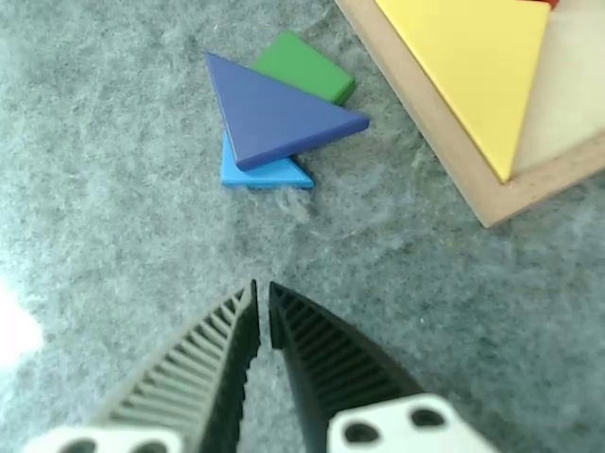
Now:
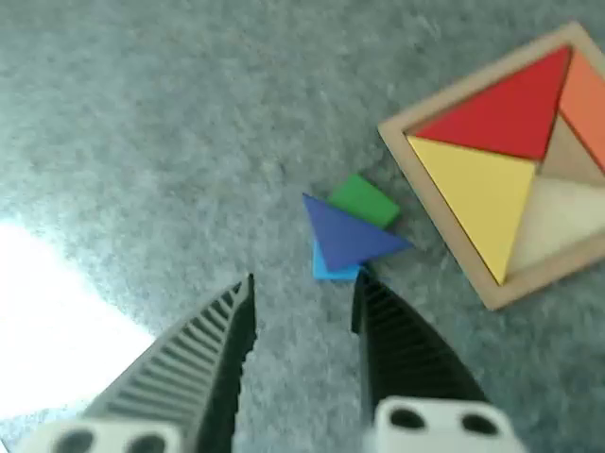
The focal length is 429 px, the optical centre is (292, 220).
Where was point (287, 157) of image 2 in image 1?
[201, 26]
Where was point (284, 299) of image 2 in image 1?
[180, 222]
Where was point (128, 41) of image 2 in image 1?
out of view
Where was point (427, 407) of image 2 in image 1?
on the gripper
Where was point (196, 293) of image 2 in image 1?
[58, 214]
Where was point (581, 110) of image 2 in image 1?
out of view
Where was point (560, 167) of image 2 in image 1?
out of view
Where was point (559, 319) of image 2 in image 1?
[600, 244]
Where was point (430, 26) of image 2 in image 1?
out of view
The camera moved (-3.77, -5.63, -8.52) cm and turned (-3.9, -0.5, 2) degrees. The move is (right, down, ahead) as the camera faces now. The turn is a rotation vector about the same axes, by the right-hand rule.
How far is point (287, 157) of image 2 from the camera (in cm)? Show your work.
Same point in image 1: (201, 26)
Lens distortion: small
With the camera's turn undone = (201, 26) rotated by (3.9, 0.5, -2) degrees = (194, -7)
Shift in y = -7 - 157 = -164 px
Pixels from centre = -7 - 220 = -227 px
Depth = (focal length * move down - pixels from centre * move ahead) / shift = (429 * (-5.63) - (-227) * (-8.52)) / (-164) = (-2415.27 - 1934.04) / (-164) = -4349.31 / (-164) = 26.5 cm
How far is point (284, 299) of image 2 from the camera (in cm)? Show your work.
Same point in image 1: (180, 222)
Lens distortion: small
With the camera's turn undone = (180, 222) rotated by (3.9, 0.5, -2) degrees = (183, 197)
Shift in y = 197 - 299 = -102 px
Pixels from centre = 197 - 220 = -23 px
Depth = (focal length * move down - pixels from centre * move ahead) / shift = (429 * (-5.63) - (-23) * (-8.52)) / (-102) = (-2415.27 - 195.96) / (-102) = -2611.23 / (-102) = 25.6 cm
